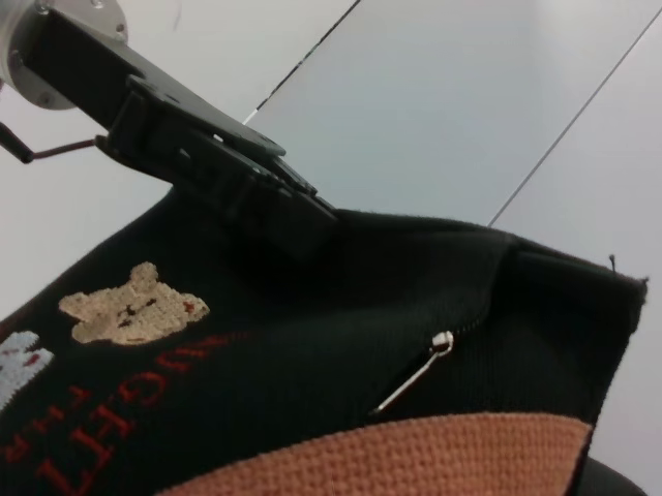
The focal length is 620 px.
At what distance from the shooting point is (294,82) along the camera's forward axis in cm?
85.2

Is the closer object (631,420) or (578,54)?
(631,420)

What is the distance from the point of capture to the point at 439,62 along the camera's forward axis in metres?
0.79

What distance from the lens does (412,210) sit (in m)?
0.70

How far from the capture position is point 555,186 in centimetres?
66.2

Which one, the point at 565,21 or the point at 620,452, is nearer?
the point at 620,452

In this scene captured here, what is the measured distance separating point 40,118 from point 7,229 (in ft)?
0.45

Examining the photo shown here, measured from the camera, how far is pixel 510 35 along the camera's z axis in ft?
2.55

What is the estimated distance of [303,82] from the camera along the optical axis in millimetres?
846

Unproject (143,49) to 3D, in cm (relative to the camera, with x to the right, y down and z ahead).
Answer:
(-22.2, -22.9, 71.9)

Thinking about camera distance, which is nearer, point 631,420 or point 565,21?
point 631,420

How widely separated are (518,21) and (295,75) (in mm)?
295

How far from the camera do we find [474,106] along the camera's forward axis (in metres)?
0.74

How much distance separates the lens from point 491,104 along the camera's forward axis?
73.6 centimetres

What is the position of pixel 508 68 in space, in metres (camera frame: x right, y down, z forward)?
(0.204, -0.217, 0.755)

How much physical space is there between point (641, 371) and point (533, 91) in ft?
1.11

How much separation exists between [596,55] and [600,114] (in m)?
0.09
